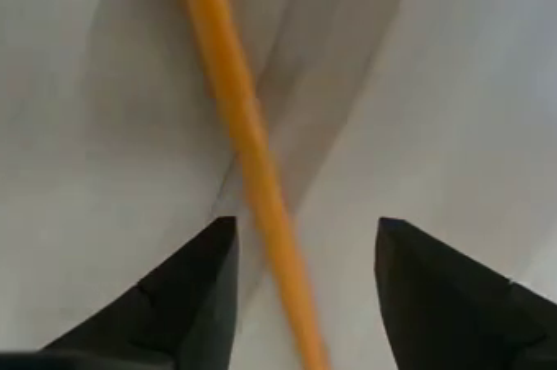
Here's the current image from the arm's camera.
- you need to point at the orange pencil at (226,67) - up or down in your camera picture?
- up
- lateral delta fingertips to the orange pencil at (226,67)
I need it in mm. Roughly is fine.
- 19 mm left
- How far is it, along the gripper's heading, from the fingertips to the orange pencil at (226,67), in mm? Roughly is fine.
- 13 mm
